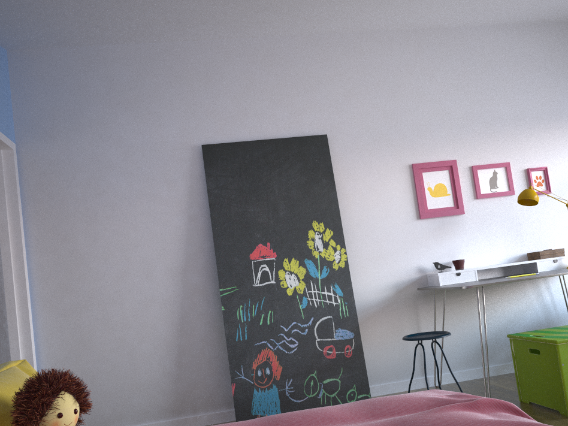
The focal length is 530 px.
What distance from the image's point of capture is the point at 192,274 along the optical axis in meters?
3.83

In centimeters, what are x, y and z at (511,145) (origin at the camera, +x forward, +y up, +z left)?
(438, 55, -187)

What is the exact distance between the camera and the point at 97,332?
3.67m

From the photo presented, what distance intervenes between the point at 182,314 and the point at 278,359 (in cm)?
76

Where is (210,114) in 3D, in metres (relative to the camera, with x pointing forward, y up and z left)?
(4.03, 0.73, 0.55)

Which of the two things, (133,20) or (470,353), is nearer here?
(133,20)

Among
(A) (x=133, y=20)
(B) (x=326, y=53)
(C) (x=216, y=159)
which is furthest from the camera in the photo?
(B) (x=326, y=53)

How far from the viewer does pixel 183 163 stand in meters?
3.94

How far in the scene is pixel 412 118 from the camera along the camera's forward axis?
428 cm

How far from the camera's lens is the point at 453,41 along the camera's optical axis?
4441 mm

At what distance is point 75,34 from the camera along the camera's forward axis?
11.9ft

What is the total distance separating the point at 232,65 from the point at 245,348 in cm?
212

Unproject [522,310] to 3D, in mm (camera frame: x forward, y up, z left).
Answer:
(4170, -776, -1894)

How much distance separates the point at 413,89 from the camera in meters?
4.32

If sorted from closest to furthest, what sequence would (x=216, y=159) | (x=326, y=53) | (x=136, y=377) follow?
(x=136, y=377)
(x=216, y=159)
(x=326, y=53)

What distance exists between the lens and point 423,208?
4152 millimetres

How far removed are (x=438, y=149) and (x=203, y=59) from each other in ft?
6.45

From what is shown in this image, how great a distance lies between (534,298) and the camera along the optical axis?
420 cm

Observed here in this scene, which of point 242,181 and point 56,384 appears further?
point 242,181

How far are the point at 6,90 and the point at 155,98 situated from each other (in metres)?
1.00

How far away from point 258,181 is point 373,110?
1104 mm

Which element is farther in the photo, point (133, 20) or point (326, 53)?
point (326, 53)

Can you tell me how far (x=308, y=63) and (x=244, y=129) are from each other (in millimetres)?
746
